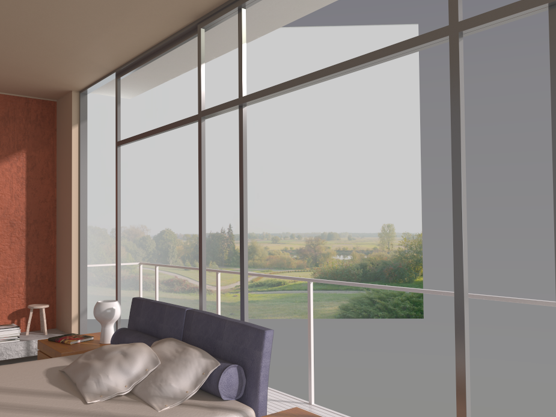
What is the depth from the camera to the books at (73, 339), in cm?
449.4
